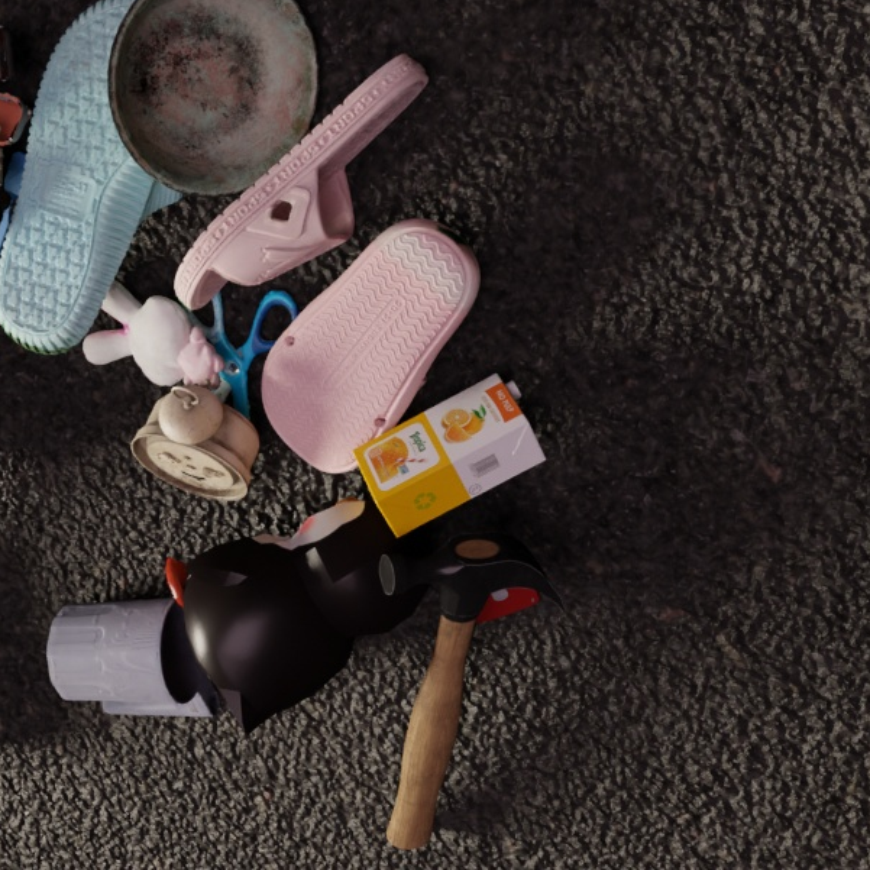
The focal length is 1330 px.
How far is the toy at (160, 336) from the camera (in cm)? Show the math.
Edges: (84, 338), (219, 383)
True size ≈ 10.9 cm
Apparent size = √((219 - 84)² + (383 - 338)²) = 142 px
Distance from the camera = focal length × true size / apparent size = 1330 × 10.9 / 142 = 102.1 cm
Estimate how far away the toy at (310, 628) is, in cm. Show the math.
Edges: (188, 640), (400, 543)
True size ≈ 17.1 cm
Apparent size = √((400 - 188)² + (640 - 543)²) = 233 px
Distance from the camera = focal length × true size / apparent size = 1330 × 17.1 / 233 = 97.6 cm
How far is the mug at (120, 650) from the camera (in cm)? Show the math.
Edges: (49, 679), (207, 679)
True size ≈ 12.9 cm
Apparent size = 207 - 49 = 158 px
Distance from the camera = focal length × true size / apparent size = 1330 × 12.9 / 158 = 108.6 cm
